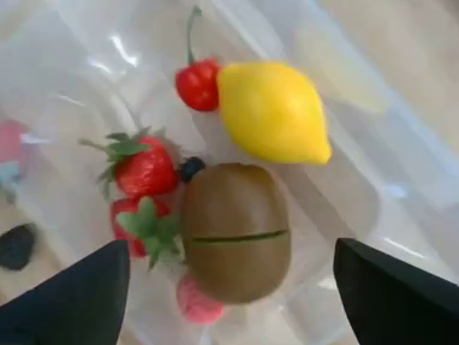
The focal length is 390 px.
To grasp the lemon, the gripper must open about 4.7 centimeters.
Depth comparison of the tub and the kiwi: the farther is the tub.
In the real scene, the tub at (385, 200) and the kiwi at (236, 248) are separated by 9.3 centimeters, point to point.
